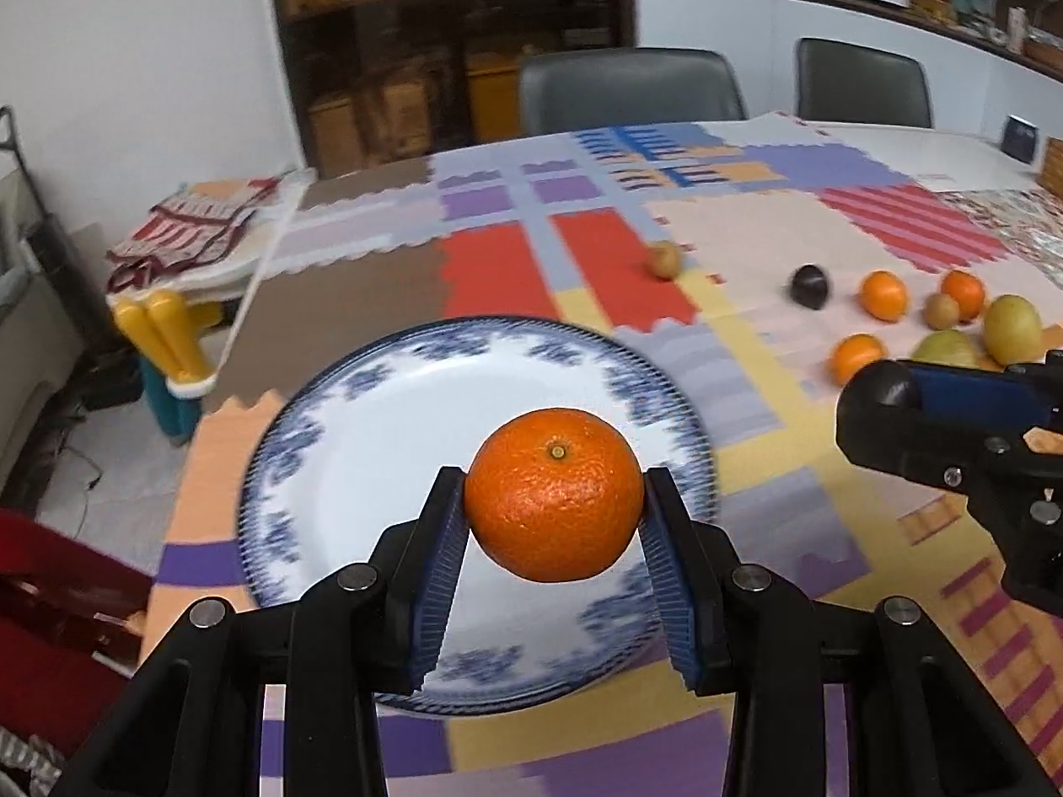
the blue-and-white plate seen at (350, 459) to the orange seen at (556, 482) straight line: 0.171 metres
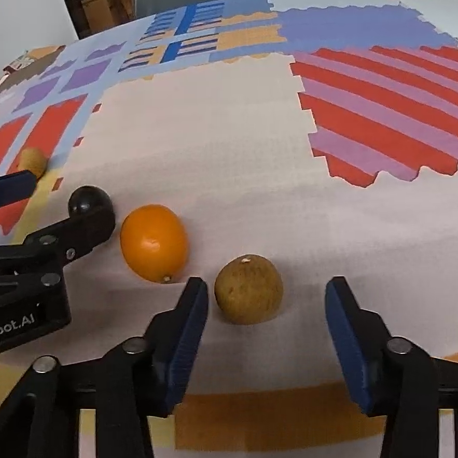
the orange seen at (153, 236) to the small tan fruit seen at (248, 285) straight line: 0.047 metres
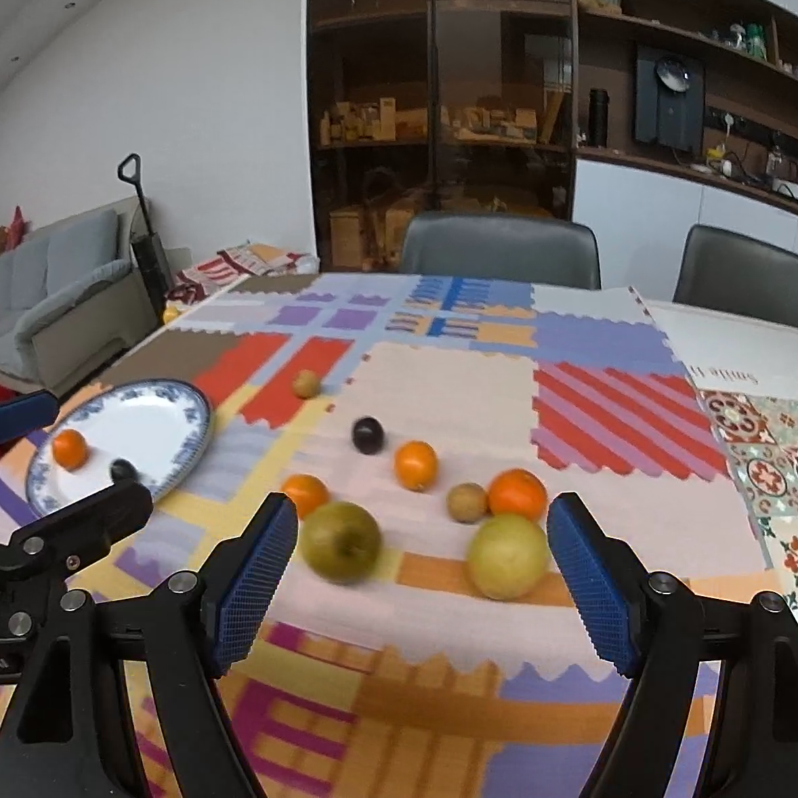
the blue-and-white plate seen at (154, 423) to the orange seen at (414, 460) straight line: 0.270 metres
